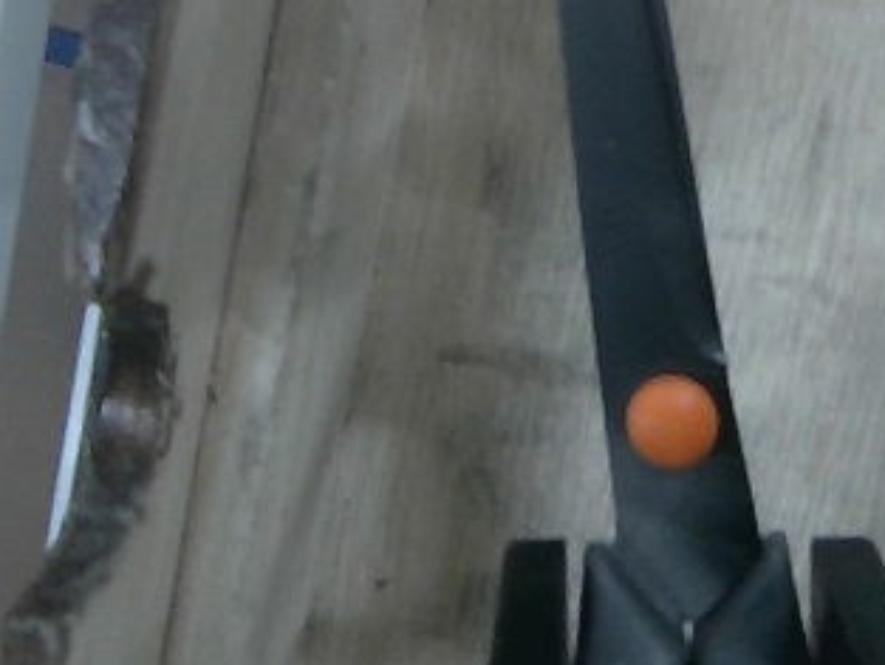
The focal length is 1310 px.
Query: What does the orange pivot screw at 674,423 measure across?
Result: Looks like 1.0 centimeters.
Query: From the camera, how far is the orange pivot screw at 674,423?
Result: The camera is 14.3 centimeters from the orange pivot screw at 674,423.
